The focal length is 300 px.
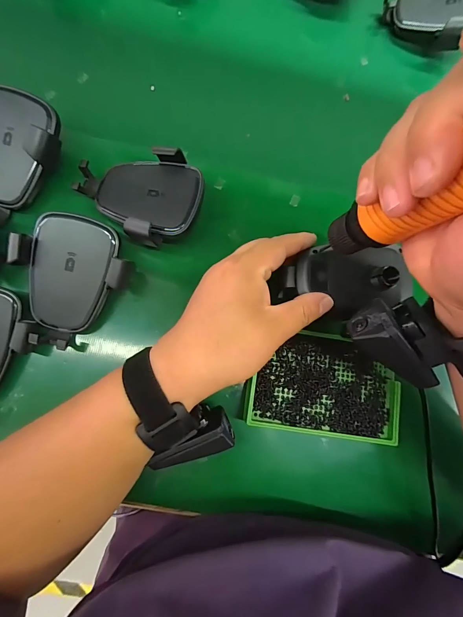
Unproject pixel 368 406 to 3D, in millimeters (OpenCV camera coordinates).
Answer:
(126, 91, 280)

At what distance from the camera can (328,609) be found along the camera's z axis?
0.175 meters

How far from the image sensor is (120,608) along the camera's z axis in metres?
0.171

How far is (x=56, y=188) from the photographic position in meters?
0.306

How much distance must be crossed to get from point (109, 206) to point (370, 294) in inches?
9.80

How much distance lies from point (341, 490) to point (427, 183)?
28.2 centimetres

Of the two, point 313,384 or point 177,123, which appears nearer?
point 313,384

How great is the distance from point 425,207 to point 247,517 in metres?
0.264

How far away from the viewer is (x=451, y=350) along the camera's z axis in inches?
6.37

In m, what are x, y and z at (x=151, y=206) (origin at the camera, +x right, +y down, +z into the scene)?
(-0.074, -0.094, 0.278)

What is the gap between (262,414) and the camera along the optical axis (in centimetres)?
27.3

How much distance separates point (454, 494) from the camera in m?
0.280

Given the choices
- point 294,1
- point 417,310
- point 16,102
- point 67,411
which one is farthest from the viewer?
point 294,1

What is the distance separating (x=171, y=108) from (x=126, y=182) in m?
0.218

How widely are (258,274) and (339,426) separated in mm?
165

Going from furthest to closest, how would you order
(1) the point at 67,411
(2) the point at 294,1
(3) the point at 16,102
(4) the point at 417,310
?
(2) the point at 294,1
(3) the point at 16,102
(1) the point at 67,411
(4) the point at 417,310

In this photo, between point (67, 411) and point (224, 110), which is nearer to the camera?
point (67, 411)

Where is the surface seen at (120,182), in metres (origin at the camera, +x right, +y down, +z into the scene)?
(-0.106, -0.119, 0.287)

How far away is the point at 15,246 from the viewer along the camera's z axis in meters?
0.248

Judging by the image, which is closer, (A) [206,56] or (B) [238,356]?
(B) [238,356]

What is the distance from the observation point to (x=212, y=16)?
393 mm

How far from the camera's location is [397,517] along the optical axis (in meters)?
0.280

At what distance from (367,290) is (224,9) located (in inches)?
16.37
